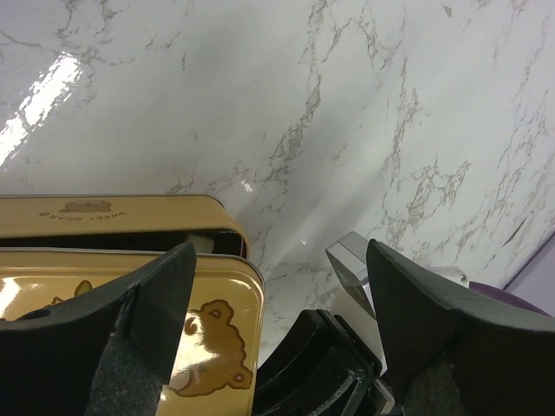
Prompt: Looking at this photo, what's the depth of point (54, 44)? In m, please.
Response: I'd estimate 0.183 metres.

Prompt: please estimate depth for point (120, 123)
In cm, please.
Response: It's about 20.9 centimetres away.

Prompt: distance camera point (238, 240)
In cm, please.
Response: It's roughly 20.7 centimetres from the lens.

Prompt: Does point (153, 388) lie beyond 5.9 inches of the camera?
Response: no

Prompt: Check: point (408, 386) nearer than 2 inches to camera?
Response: no

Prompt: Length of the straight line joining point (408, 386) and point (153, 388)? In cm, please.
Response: It comes to 7.8 centimetres.

